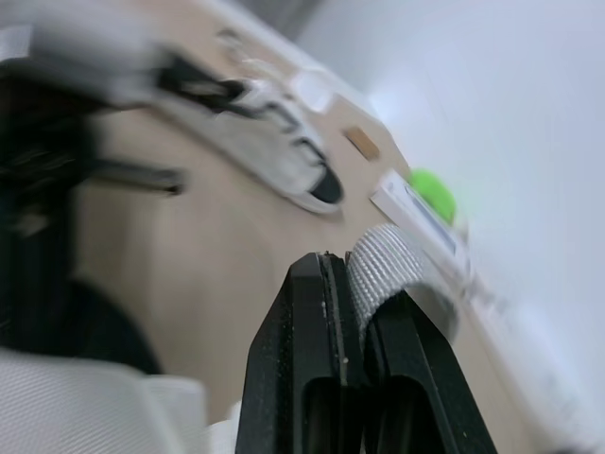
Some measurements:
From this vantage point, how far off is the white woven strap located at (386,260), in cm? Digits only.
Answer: 7.3
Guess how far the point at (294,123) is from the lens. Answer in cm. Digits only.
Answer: 31.8
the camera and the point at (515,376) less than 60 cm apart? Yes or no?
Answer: yes
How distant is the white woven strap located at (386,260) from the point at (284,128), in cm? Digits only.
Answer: 26.4
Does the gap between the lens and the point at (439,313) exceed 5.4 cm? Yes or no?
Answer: yes
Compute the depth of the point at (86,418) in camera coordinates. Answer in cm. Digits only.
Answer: 11.2
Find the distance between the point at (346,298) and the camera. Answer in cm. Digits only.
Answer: 6.9
